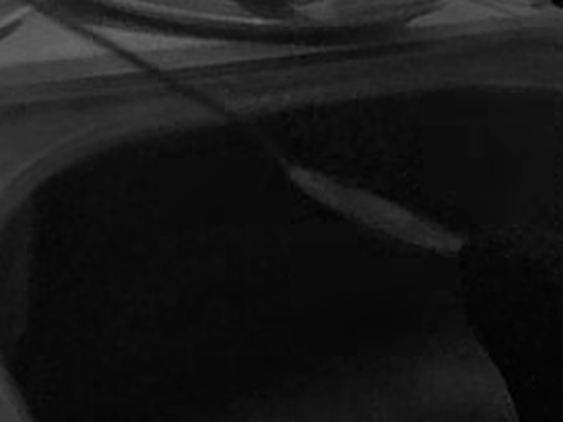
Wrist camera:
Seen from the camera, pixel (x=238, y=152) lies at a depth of 30.2 centimeters.
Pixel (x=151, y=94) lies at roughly 29.7 centimeters from the camera.
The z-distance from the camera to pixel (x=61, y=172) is 23.7 centimeters.
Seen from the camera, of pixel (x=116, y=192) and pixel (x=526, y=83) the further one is pixel (x=526, y=83).
